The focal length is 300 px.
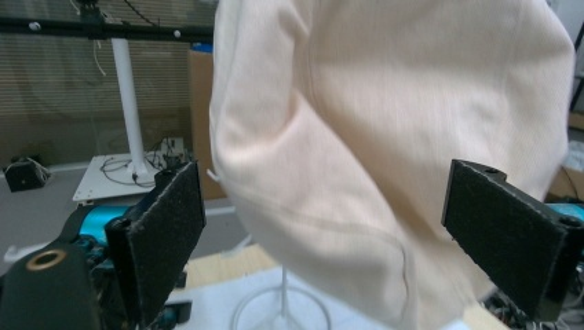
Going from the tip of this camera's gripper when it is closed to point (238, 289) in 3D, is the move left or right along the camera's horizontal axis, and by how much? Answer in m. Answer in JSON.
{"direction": "left", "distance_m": 0.092}

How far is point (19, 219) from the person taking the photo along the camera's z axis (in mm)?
1607

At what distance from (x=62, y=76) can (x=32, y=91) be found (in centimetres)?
20.6

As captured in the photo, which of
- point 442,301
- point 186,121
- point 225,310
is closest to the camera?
point 442,301

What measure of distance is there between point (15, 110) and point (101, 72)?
0.577m

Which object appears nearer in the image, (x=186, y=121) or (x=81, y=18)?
(x=81, y=18)

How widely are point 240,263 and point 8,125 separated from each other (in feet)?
7.590

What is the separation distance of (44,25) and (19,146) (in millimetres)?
1789

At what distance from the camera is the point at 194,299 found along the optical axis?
44.7cm

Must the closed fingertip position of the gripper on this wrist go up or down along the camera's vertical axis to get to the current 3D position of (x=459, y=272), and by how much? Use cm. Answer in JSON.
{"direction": "down", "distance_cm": 6.6}

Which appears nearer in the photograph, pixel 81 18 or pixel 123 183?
pixel 81 18

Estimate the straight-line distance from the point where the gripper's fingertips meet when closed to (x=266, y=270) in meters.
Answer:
0.436

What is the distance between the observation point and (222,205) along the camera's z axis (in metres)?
1.858

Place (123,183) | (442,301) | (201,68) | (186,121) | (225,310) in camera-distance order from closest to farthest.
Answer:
(442,301)
(225,310)
(201,68)
(123,183)
(186,121)

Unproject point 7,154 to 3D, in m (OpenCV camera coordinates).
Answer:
(-1.924, -0.066, 2.012)

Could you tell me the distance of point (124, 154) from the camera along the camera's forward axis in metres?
2.271

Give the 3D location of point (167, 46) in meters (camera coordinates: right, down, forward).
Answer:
(-0.897, -0.853, 2.143)

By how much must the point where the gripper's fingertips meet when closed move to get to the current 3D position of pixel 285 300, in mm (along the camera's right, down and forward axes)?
(-18, 196, 332)

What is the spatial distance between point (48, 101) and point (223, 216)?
1465 millimetres

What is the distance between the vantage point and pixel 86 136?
2.165 m

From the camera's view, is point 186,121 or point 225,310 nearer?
point 225,310

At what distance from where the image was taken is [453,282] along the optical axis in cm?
19.7

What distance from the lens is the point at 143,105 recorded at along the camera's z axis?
221.6 centimetres

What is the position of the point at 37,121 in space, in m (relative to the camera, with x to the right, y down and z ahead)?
(-1.729, -0.291, 2.020)

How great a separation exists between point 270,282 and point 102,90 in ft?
7.259

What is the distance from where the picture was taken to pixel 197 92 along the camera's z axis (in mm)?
1668

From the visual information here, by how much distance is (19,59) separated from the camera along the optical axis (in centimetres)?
188.1
